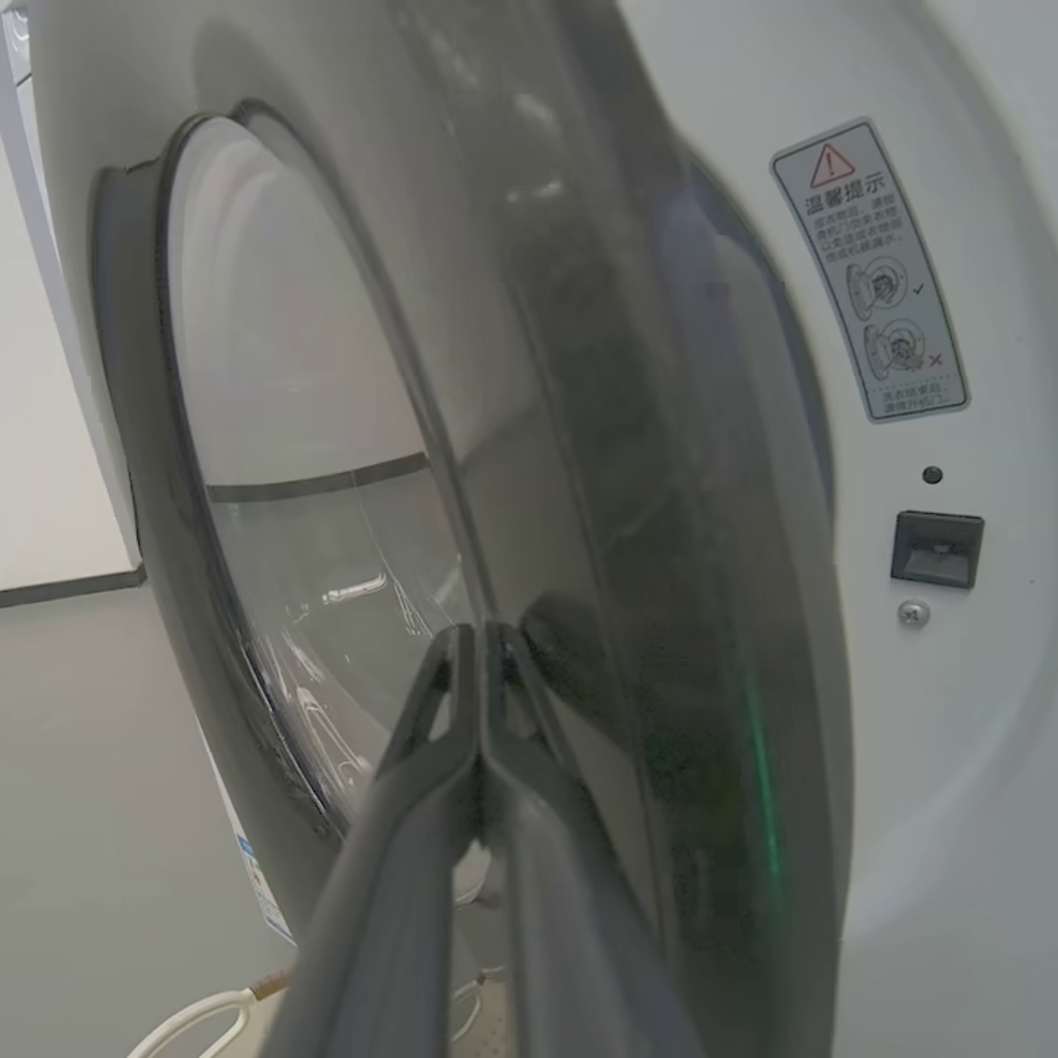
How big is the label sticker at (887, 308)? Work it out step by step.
True span: about 7.4 cm
Endpoints: (821, 136), (928, 412)
Apparent span = sqrt((928 - 821)^2 + (412 - 136)^2) = 296 px
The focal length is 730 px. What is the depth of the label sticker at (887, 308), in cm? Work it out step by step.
Depth = focal length * true span / apparent span = 730 * 7.4 / 296 = 18.2 cm
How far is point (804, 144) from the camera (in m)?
0.18
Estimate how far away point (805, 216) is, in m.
0.19
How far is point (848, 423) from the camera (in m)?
0.20
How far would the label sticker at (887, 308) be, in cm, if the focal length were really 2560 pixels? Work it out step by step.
Depth = focal length * true span / apparent span = 2560 * 7.4 / 296 = 64.0 cm
